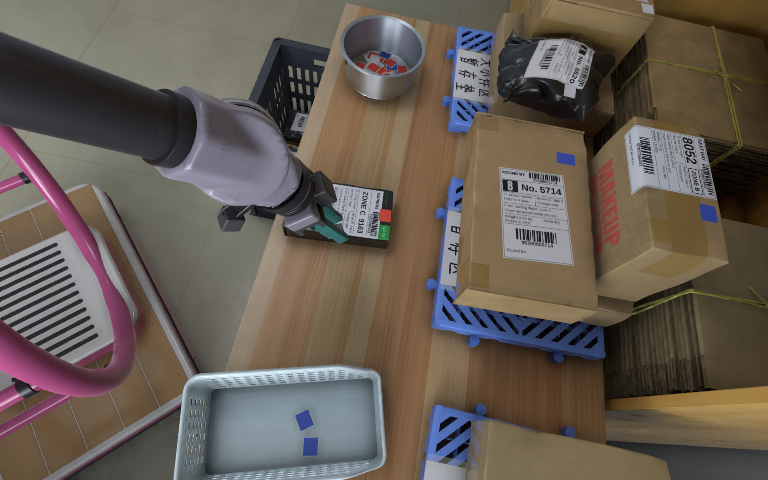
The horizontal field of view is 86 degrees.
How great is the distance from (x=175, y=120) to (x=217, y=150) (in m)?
0.037

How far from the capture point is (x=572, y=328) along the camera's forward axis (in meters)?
0.711

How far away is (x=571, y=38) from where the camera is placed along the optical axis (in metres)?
0.779

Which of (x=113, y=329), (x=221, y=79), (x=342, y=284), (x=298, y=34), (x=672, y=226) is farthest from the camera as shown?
(x=298, y=34)

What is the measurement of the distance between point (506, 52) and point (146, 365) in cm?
119.9

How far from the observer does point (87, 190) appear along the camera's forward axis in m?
1.337

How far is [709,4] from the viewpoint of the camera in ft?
2.918

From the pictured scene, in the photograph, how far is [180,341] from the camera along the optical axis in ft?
4.011

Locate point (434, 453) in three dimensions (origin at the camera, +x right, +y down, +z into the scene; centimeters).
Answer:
(7.4, 31.3, 60.5)

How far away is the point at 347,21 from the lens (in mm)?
988

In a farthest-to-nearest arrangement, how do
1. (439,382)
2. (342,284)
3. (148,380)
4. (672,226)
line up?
1. (148,380)
2. (342,284)
3. (439,382)
4. (672,226)

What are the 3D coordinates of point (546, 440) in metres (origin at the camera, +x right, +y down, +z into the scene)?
(0.217, 0.268, 0.551)

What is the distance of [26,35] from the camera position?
1800 mm

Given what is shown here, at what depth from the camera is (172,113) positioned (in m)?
0.316

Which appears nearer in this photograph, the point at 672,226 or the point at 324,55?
the point at 672,226

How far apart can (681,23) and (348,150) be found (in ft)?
2.444

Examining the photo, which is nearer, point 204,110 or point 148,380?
point 204,110

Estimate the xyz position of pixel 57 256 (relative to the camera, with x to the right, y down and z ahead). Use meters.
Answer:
(-0.921, 0.047, 1.163)

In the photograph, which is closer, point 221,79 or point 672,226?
point 672,226

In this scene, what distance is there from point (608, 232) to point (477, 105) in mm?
428

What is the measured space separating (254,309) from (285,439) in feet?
0.681

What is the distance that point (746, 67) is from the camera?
2.714 feet

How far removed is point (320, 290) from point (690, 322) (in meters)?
0.560
